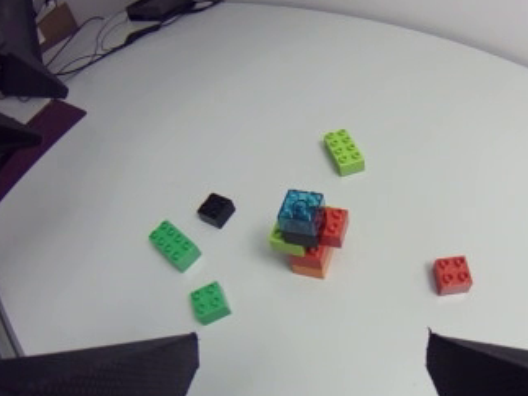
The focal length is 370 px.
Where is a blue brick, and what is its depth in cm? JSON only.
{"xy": [304, 202], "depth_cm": 30.4}
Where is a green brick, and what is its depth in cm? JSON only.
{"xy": [170, 241], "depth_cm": 39.7}
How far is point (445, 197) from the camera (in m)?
0.412
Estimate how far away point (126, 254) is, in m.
0.421
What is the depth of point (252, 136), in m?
0.507
